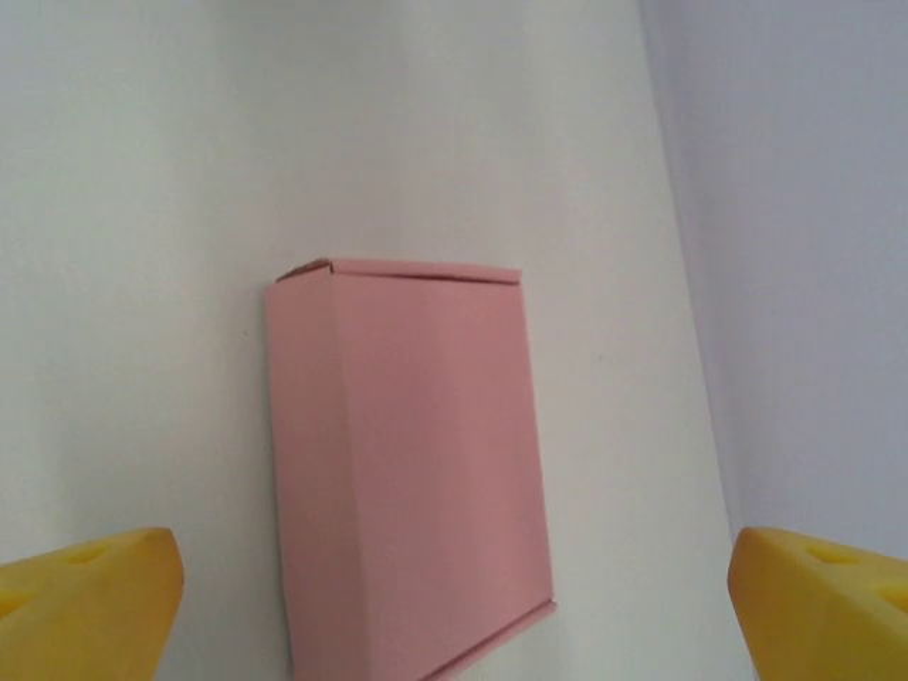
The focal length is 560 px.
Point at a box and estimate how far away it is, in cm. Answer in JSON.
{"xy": [412, 467], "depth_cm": 18.8}
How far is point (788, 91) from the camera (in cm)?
46.1
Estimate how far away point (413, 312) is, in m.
0.197
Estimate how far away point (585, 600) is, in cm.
33.0
